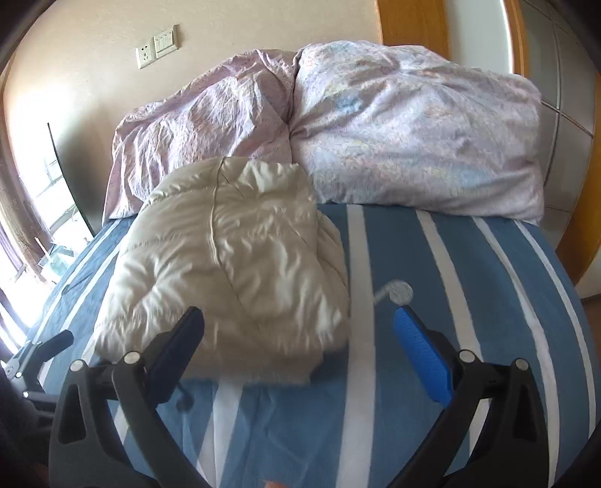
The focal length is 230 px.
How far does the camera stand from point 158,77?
445 millimetres

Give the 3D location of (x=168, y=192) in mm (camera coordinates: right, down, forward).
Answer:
(-170, -68, 259)

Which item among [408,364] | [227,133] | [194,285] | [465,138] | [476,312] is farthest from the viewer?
[227,133]

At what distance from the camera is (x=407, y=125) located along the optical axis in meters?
0.32

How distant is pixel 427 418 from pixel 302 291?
0.18 meters

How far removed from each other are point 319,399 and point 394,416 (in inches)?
2.97

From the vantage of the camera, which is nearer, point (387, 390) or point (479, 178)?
point (387, 390)

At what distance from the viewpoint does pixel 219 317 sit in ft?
0.50

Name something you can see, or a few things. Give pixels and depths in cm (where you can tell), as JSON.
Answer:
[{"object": "crumpled lilac duvet", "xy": [338, 124], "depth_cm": 38.0}, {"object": "window", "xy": [52, 199]}, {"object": "bed", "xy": [469, 285], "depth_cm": 25.1}]

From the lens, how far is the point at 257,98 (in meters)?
0.36

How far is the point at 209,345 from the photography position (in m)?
0.15

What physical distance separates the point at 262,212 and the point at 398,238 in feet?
0.74

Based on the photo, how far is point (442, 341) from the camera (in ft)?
0.24

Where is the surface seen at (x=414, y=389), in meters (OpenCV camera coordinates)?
(0.112, 0.141, 0.173)

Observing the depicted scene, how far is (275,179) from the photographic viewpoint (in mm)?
249

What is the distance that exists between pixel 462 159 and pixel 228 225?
1.213 feet

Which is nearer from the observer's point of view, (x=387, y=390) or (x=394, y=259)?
(x=387, y=390)

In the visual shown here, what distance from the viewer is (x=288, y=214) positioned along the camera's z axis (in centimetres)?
21.8
